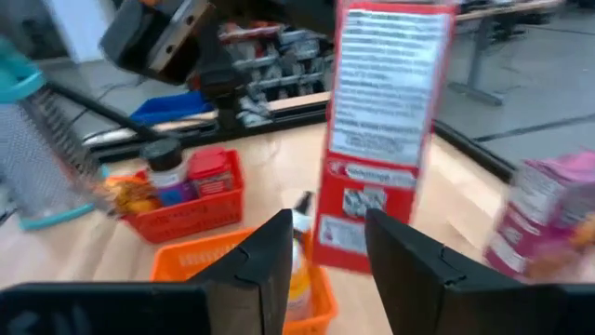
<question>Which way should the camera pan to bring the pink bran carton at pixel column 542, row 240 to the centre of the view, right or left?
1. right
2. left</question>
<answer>1. right</answer>
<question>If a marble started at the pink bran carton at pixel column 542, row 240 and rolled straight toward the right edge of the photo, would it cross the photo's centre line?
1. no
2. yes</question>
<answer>1. no</answer>
